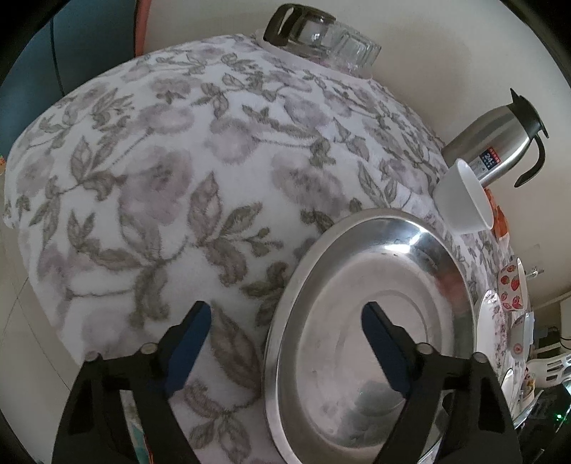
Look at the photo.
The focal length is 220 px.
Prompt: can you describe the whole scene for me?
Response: a shiny round metal bowl or pan sits on a table covered with a grey floral cloth, with two black gripper fingers reaching in from the bottom. at the top there's a clear container with a dark handle lying on the cloth. along the right side there's a metal jug with a black handle, a white cup and some other dishes.

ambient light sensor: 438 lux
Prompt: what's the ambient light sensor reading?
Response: 438 lux

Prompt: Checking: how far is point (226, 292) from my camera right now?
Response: Roughly 134 mm.

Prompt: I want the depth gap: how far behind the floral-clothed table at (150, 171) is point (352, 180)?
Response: 64 mm.

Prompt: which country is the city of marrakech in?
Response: marrakech is in morocco.

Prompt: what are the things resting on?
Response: a table with a floral cloth

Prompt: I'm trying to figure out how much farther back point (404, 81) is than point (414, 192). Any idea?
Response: About 132 mm.

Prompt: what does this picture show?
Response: a robot gripper's black fingers are over a shiny metal bowl or pan on a floral tablecloth, with a jug and other kitchenware around it.

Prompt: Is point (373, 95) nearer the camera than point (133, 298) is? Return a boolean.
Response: False

